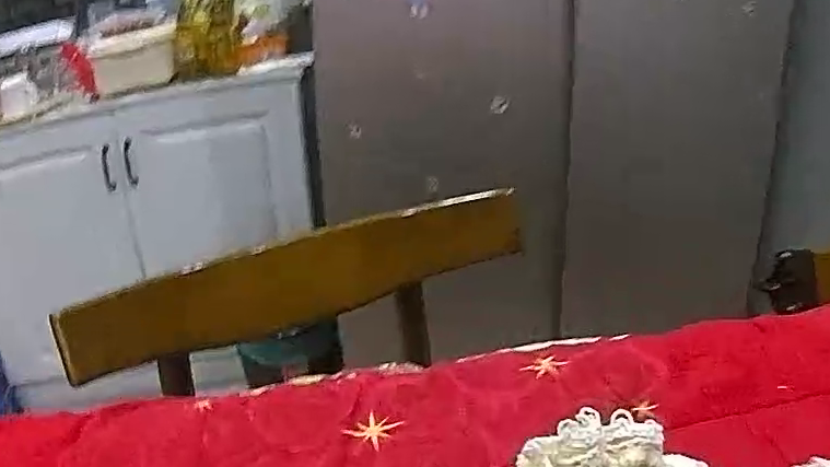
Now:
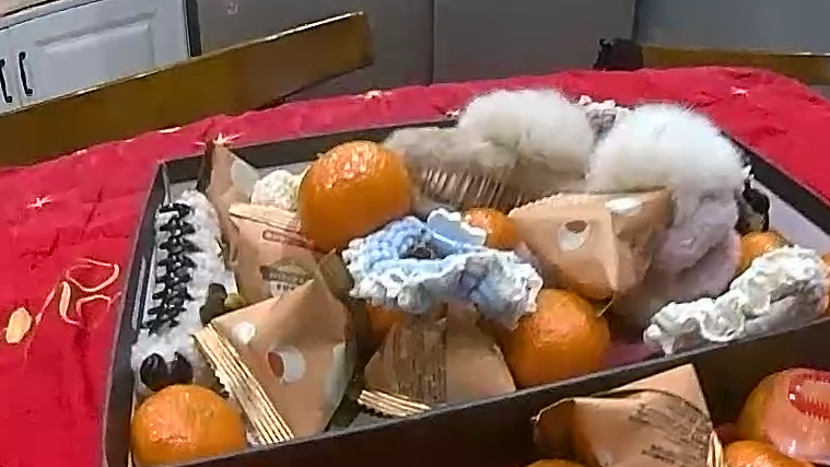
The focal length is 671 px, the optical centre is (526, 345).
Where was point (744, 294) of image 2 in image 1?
out of view
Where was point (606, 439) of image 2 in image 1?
out of view
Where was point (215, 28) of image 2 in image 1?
[337, 151]
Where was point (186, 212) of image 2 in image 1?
out of view
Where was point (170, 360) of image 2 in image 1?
out of view
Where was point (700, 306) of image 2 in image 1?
out of view
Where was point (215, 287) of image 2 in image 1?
out of view
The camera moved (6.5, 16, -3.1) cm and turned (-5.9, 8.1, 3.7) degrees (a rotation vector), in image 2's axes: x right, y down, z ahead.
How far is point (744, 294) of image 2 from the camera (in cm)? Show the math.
Match in image 1: out of view, so can't triangulate
Estimated depth ≈ 21.1 cm
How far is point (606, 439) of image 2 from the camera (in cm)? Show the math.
Match in image 1: out of view, so can't triangulate
Estimated depth ≈ 16.6 cm
